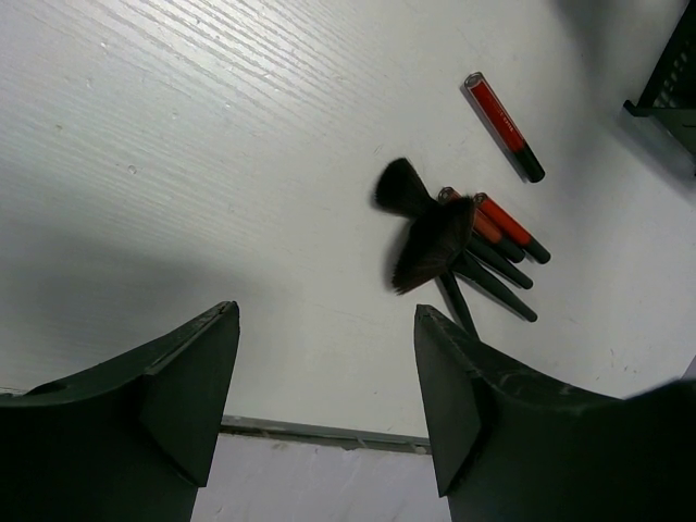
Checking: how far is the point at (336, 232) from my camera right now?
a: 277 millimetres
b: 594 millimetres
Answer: a
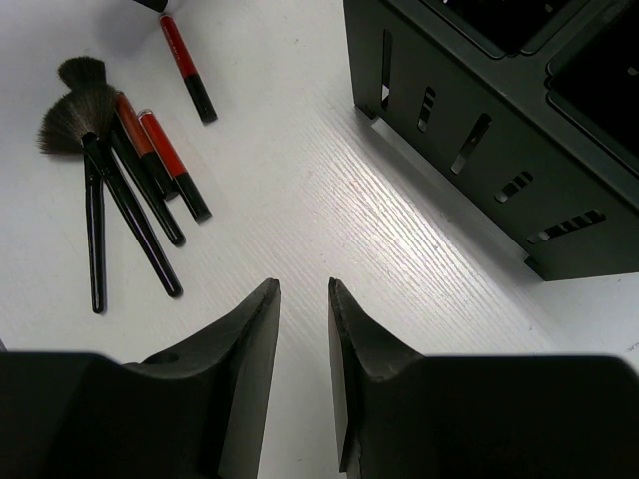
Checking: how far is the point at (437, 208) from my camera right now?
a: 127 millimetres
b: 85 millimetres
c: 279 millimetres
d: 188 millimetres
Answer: c
